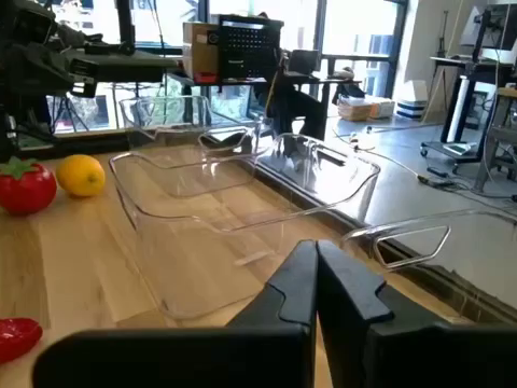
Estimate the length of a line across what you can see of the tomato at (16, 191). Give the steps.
True size ≈ 6.4 cm
Edges: (4, 207), (38, 164)
Size in the image = sqrt((38 - 4)^2 + (207 - 164)^2) = 55 px
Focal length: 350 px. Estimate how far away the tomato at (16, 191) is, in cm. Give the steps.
Depth = focal length * true size / size in the image = 350 * 6.4 / 55 = 40.7 cm
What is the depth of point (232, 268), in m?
0.375
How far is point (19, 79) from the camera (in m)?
0.441
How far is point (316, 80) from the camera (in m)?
3.038
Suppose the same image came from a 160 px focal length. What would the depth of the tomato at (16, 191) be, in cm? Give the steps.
Depth = focal length * true size / size in the image = 160 * 6.4 / 55 = 18.6 cm
